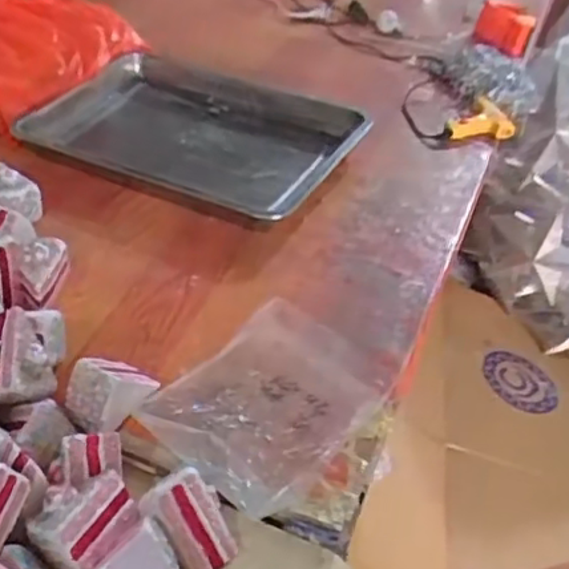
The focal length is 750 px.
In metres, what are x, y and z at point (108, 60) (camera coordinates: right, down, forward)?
(-0.283, -0.356, 1.205)

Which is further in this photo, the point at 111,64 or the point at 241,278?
the point at 111,64

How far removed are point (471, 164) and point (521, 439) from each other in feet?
2.54

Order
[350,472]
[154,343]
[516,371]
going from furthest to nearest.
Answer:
[516,371], [154,343], [350,472]

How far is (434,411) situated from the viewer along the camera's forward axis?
1642 millimetres

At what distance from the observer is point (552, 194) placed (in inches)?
71.20

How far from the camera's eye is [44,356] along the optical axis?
0.68m

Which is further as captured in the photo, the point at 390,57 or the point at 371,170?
the point at 390,57

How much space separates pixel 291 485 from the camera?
2.254ft

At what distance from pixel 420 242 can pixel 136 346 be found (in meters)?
0.41

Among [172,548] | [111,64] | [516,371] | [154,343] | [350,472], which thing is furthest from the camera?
[516,371]

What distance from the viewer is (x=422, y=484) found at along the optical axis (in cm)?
155.7

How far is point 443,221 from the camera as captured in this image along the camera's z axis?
1061 mm

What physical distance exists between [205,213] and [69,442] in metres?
0.44

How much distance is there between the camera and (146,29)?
1490mm

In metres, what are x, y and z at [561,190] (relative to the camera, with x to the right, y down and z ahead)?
(0.609, -0.203, 1.800)

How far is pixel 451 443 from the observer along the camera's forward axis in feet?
5.27

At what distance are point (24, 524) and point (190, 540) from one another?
0.14 meters

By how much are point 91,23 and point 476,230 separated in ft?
3.55

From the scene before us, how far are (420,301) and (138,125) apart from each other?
0.53 metres

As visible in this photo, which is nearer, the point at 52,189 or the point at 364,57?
the point at 52,189

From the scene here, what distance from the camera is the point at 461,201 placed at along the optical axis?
3.651ft

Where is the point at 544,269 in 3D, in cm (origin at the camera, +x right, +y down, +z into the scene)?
(61.0, -3.0, 190.0)
